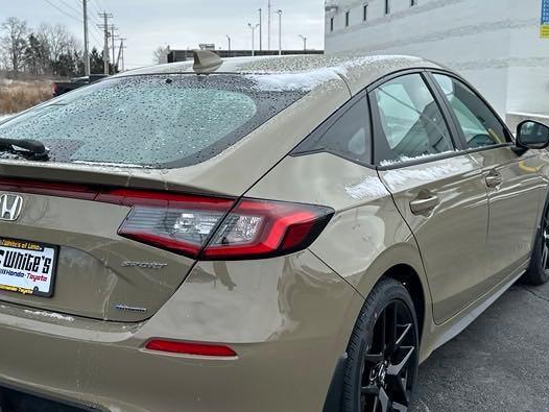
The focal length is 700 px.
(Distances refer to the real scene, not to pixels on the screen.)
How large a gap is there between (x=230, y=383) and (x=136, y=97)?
1380 millimetres

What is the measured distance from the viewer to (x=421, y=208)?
286 centimetres

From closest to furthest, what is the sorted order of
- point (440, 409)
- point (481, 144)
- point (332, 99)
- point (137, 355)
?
point (137, 355), point (332, 99), point (440, 409), point (481, 144)

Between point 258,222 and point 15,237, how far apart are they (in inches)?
33.1

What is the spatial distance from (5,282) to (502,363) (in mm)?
2586

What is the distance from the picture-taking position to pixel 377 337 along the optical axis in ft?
8.68

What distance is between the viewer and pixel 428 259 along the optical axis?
2916mm

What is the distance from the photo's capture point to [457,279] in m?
3.29

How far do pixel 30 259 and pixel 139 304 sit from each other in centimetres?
44

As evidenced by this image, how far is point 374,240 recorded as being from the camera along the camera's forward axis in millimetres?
2461

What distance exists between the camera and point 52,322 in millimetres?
2193

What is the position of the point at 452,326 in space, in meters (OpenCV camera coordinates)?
(0.84, 0.57, 3.38)

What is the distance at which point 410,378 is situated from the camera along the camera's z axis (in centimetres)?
289

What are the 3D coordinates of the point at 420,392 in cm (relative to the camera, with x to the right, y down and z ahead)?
(68, 88, 337)

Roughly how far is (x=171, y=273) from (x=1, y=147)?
35.6 inches

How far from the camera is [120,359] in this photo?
207 centimetres

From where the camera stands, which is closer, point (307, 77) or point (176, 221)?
point (176, 221)

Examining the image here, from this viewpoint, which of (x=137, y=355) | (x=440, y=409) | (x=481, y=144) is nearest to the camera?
(x=137, y=355)

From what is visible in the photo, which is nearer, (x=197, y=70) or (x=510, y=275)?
(x=197, y=70)

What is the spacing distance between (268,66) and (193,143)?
0.94 metres

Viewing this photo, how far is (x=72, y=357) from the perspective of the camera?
2.13m

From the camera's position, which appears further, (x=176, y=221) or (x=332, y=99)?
(x=332, y=99)

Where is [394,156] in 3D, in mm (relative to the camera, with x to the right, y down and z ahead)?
(481, -200, 2869)
